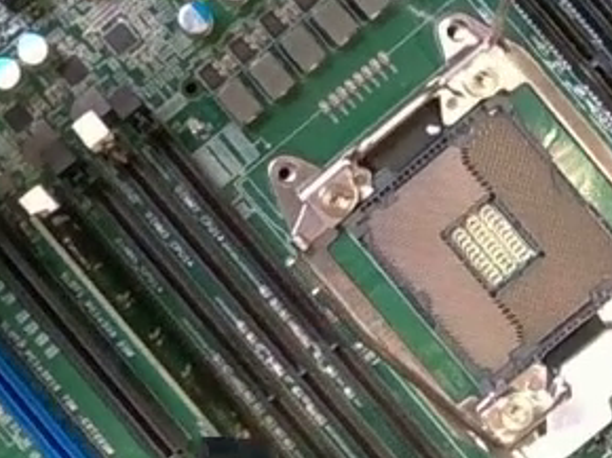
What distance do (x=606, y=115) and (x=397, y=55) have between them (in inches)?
2.17

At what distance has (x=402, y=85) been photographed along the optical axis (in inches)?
8.54

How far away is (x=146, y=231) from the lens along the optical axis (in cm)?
21.2

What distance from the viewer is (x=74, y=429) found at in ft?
0.70

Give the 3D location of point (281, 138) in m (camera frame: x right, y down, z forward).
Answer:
(-0.006, -0.023, 0.215)

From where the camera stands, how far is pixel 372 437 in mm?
224

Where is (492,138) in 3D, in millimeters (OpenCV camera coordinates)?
(47, -23, 219)

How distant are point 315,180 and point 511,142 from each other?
5.1 centimetres

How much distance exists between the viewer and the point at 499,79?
0.21 m

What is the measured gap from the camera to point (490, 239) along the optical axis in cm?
22.3

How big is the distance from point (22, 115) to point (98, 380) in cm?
7.1

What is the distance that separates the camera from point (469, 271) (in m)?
0.22

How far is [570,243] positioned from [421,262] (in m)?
0.04

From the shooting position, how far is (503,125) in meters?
0.22

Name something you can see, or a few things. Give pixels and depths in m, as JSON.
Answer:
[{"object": "open CPU socket", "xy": [492, 241], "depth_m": 0.224}]
